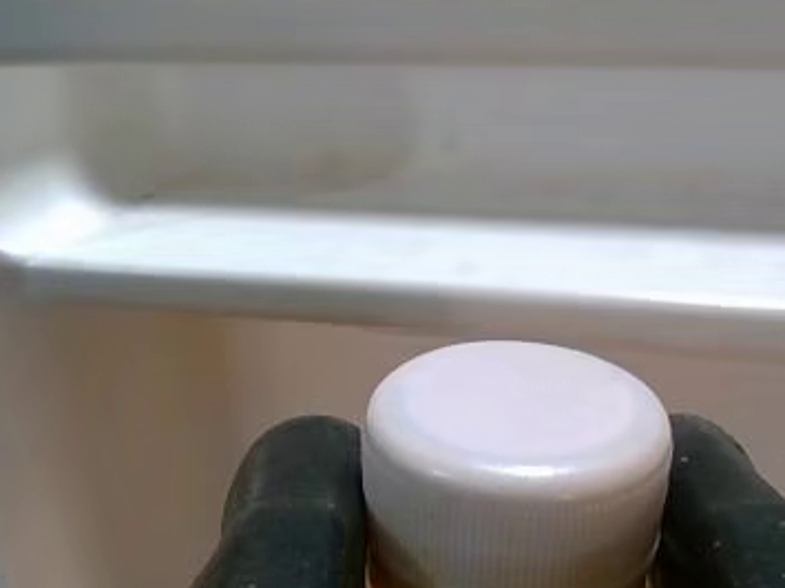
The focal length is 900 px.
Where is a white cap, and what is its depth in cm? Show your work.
Location: (514, 454)
Opposite edges: (368, 500), (664, 500)
Apparent span = 664 − 368 = 296 px
Real span ≈ 2.6 cm
Distance from the camera = focal length × real span / apparent span = 900 × 2.6 / 296 = 7.9 cm
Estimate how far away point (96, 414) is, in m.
0.225
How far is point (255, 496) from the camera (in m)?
0.078
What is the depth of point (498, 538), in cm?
7.3
